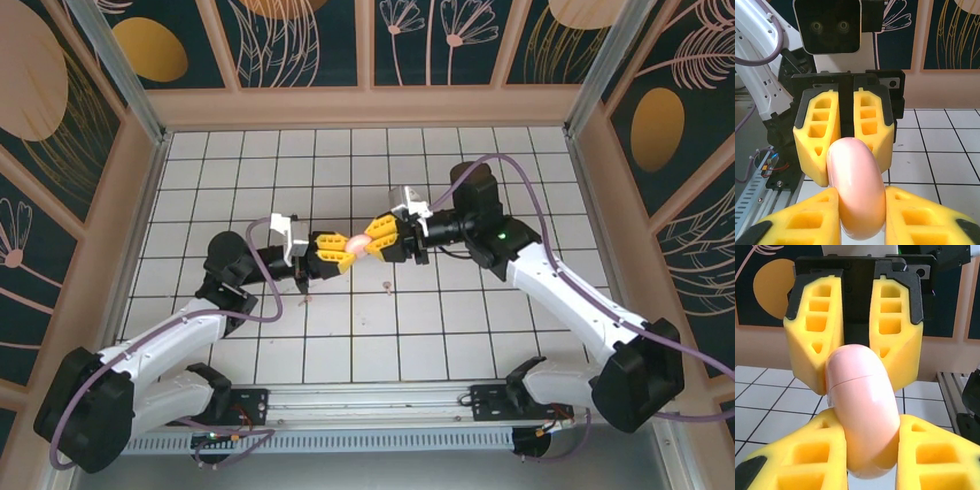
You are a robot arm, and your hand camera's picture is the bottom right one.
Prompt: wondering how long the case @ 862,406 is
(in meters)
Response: About 0.043 m

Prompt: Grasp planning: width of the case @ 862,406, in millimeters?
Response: About 19 mm

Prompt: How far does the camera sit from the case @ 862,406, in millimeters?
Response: About 76 mm

